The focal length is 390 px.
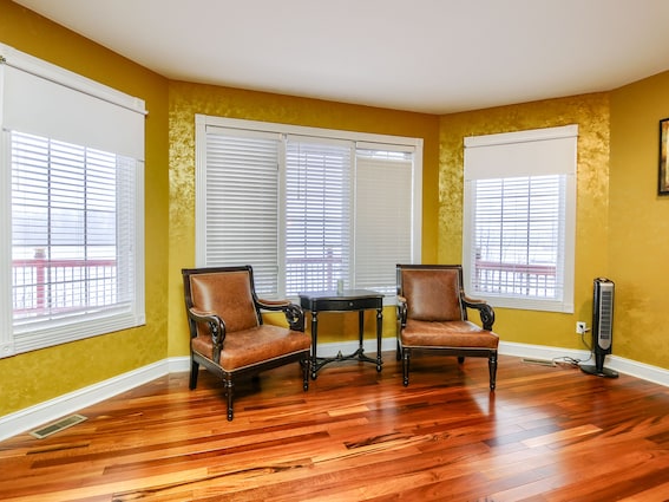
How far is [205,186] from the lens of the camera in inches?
140

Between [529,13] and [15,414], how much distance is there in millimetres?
4041

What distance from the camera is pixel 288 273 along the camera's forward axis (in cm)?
389

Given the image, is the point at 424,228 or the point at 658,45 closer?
the point at 658,45

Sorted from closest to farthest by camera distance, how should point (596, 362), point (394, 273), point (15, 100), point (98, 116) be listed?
1. point (15, 100)
2. point (98, 116)
3. point (596, 362)
4. point (394, 273)

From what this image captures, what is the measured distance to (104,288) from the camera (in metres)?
2.99

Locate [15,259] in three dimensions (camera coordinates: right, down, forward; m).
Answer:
(-1.97, 0.05, 2.42)

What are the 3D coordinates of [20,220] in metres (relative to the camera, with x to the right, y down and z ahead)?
(-1.96, -0.19, 2.45)

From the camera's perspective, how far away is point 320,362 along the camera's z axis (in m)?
3.76

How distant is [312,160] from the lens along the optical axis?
12.9 ft

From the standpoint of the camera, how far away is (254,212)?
374cm

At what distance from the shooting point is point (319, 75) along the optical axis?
3.35 m

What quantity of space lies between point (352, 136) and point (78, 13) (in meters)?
2.42

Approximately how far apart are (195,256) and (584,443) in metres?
3.24

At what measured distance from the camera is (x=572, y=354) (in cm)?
385

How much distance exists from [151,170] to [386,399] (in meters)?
2.70

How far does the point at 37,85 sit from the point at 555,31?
3406mm

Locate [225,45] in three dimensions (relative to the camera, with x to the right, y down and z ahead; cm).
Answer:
(-79, -150, 284)

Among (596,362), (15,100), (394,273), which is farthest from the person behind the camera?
(394,273)

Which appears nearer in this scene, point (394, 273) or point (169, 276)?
point (169, 276)

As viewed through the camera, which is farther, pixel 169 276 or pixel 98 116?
pixel 169 276

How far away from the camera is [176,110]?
11.5 feet

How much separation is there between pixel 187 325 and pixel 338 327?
4.88 feet
